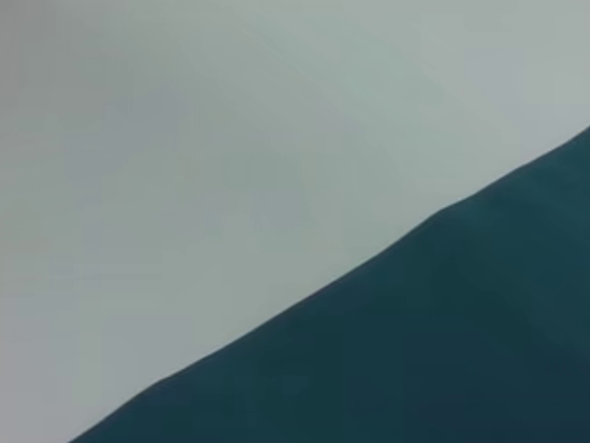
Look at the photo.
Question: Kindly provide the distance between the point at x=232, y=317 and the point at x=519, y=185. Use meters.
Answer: Straight line: 0.134 meters.

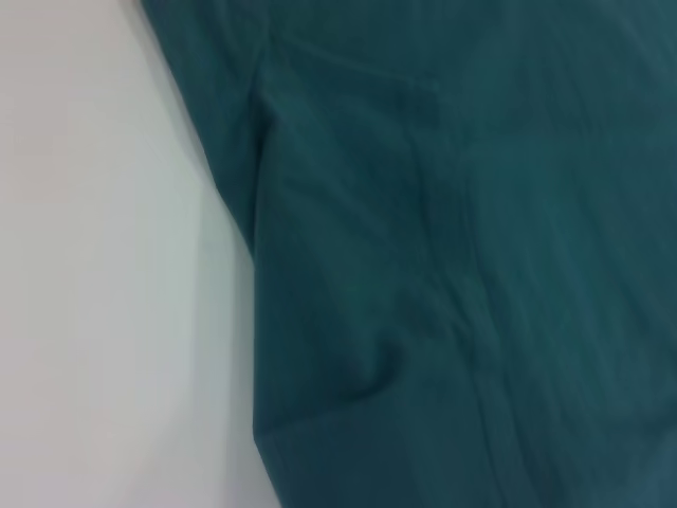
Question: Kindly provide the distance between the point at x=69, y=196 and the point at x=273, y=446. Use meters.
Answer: Straight line: 0.101 meters.

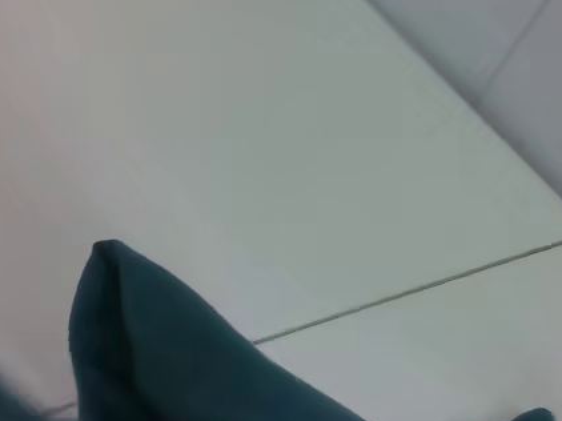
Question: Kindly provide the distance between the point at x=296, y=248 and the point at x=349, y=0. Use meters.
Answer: Straight line: 0.487 meters.

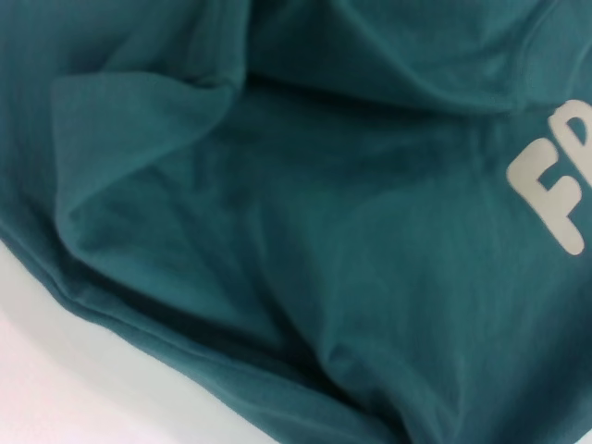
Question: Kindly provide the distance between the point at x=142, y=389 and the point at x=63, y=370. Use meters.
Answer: Straight line: 0.025 meters.

